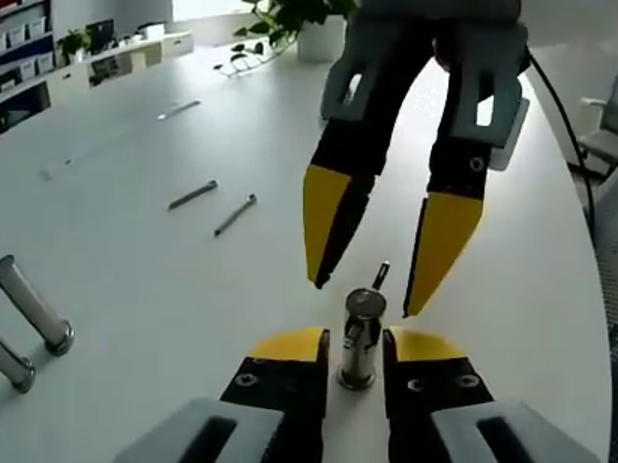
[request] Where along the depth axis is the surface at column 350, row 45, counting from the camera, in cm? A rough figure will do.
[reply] Approx. 13 cm
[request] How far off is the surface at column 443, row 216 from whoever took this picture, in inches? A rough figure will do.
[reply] Approx. 4 in
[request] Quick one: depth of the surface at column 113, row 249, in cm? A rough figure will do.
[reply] Approx. 22 cm
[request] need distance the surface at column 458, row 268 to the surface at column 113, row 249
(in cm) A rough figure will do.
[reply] Approx. 26 cm
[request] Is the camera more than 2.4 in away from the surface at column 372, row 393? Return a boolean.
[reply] True
